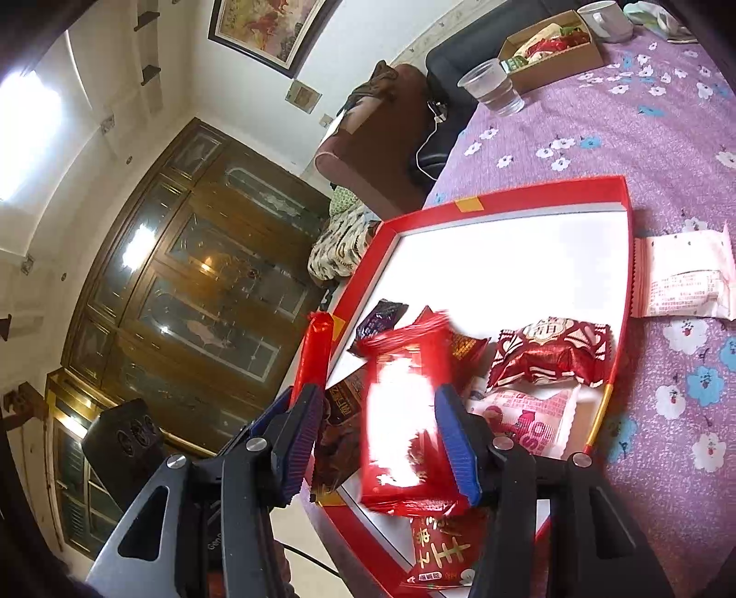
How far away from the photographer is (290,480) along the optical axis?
0.070 m

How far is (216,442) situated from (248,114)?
3601 mm

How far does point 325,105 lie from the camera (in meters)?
1.891

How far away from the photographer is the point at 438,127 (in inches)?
46.10

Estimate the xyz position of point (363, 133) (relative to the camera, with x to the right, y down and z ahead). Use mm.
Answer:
(-55, -858, 1117)

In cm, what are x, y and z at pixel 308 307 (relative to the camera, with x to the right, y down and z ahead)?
(-74.8, -10.9, 314.2)

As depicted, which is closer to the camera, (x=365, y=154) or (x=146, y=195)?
(x=365, y=154)

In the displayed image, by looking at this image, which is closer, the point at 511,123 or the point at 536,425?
the point at 536,425

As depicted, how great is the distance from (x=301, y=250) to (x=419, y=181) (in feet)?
6.909

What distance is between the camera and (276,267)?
9.678ft

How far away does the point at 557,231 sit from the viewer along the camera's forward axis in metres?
0.157

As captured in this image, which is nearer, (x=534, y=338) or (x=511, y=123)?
(x=534, y=338)

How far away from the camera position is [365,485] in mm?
121

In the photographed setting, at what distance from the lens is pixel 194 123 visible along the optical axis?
2.284 meters

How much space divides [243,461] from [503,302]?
6.65 inches

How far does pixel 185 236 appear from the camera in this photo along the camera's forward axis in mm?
2416

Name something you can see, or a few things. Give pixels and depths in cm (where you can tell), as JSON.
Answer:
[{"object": "black packet", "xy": [379, 320], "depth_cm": 26.3}, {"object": "white packet", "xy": [681, 281]}, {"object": "tray", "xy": [368, 267], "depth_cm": 31.7}]

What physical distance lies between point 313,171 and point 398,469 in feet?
11.009
